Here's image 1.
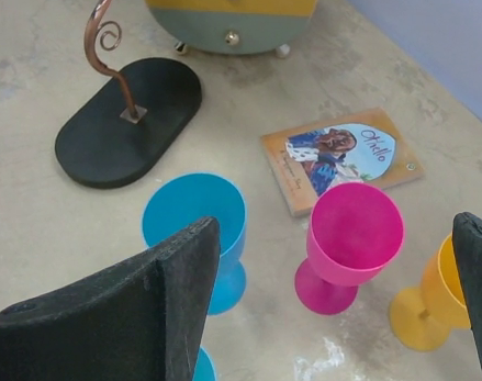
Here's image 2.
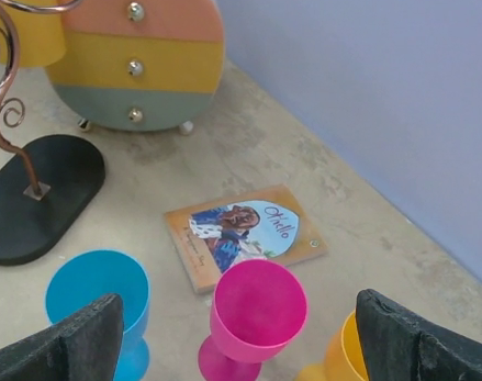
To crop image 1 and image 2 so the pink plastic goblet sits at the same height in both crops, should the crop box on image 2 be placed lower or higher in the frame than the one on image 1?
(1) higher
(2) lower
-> 2
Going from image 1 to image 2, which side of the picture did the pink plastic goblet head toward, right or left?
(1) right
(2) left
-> 2
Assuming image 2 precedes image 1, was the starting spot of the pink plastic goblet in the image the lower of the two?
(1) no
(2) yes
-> 2
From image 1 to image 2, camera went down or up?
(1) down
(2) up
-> 2
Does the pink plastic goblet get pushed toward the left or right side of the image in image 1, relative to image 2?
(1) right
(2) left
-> 1
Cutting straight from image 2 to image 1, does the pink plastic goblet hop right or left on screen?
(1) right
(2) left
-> 1
